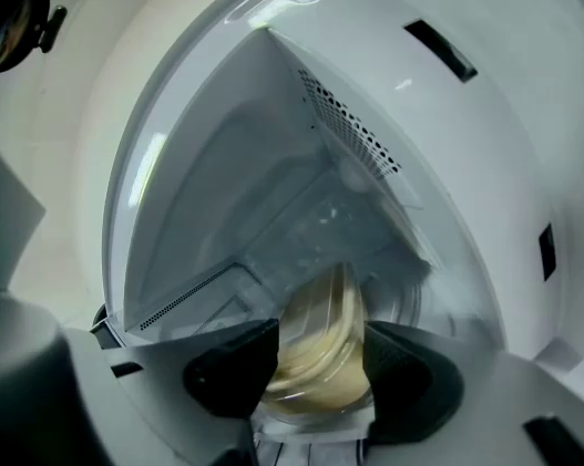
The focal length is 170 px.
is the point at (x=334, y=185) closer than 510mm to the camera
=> yes
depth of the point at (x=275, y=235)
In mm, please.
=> 348
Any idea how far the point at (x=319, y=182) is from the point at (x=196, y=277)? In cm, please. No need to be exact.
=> 26
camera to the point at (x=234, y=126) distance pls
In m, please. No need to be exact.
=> 0.08
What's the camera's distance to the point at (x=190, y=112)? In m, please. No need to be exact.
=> 0.05
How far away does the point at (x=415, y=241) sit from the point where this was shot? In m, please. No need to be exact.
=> 0.10
